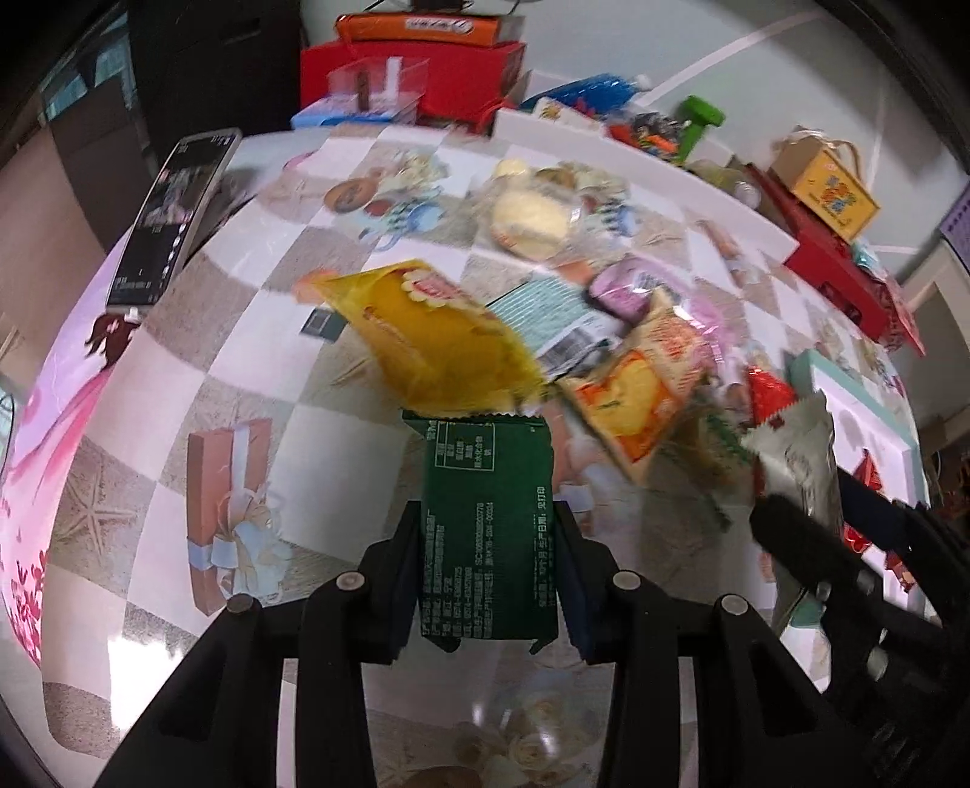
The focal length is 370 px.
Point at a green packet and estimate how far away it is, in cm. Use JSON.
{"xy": [486, 504], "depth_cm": 10.7}
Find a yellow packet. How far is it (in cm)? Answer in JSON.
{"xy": [442, 351], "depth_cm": 14.0}
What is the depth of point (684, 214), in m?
0.30
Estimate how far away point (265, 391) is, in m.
0.17
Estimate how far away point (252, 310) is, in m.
0.19
